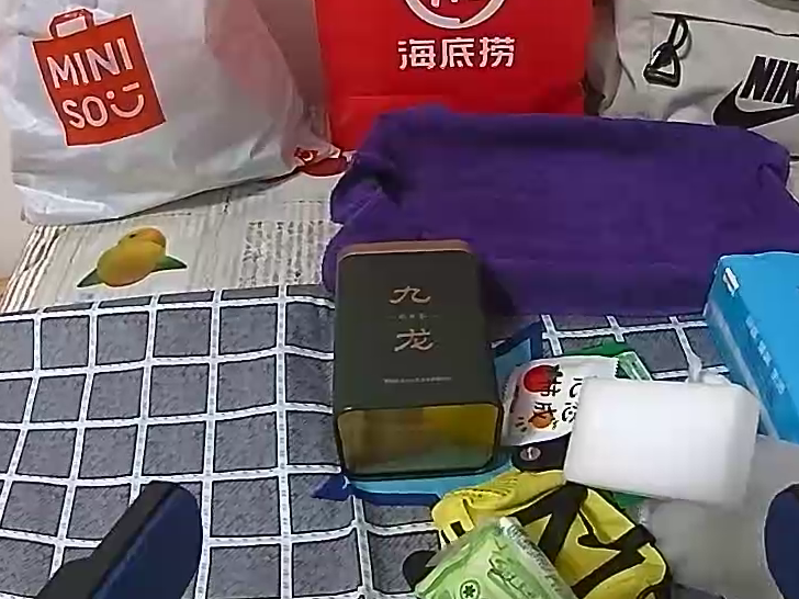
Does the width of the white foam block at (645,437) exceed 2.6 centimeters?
yes

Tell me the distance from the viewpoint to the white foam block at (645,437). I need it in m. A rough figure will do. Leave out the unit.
0.28

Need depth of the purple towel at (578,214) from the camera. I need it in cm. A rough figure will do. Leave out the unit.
52

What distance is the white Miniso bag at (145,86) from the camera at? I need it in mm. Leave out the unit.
416

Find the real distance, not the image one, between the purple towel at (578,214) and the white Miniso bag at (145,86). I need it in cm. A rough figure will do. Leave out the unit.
34

